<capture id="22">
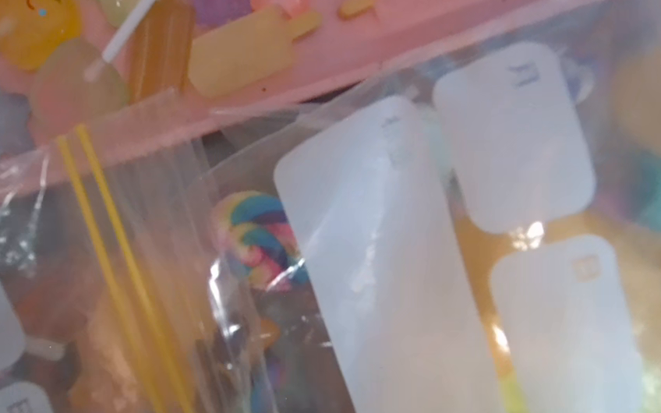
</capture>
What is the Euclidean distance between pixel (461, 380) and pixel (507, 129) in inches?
1.6in.

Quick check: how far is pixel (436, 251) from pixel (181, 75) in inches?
3.0in.

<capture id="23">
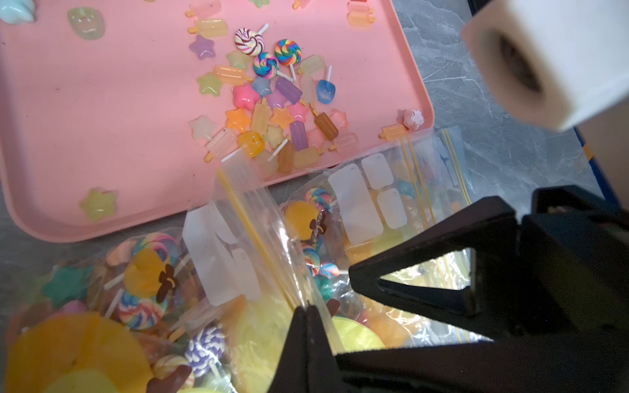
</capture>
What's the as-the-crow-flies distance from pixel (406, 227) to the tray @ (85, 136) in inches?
10.0in.

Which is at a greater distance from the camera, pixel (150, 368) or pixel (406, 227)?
Pixel (406, 227).

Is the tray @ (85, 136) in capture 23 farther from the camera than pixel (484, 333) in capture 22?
Yes.

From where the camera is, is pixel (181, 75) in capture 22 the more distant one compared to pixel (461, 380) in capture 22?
Yes.

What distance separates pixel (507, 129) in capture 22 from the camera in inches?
3.7in.

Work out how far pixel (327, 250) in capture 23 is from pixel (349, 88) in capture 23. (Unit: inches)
6.8in.

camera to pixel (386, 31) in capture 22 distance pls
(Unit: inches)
5.5in.

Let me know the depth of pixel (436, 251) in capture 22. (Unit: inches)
3.8in.

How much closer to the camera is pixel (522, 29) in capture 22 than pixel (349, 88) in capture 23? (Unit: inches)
6.0in.

